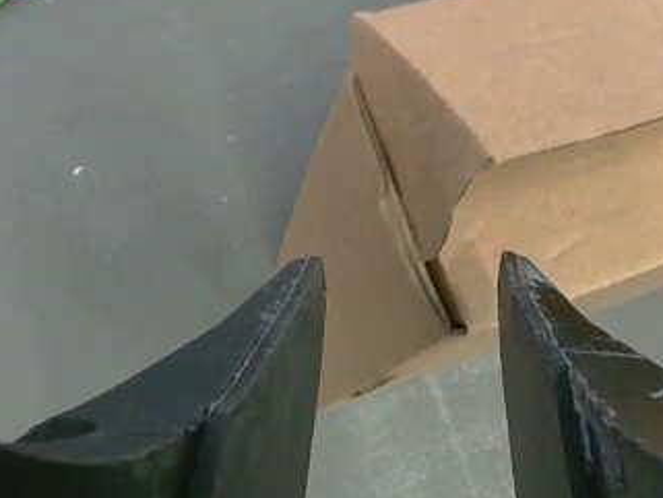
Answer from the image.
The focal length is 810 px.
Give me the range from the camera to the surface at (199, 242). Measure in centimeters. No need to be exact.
34cm
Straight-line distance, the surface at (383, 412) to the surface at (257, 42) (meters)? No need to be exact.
0.17m
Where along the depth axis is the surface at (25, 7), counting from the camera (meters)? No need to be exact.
0.35m
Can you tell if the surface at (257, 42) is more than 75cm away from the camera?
No
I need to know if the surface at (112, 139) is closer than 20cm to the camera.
No
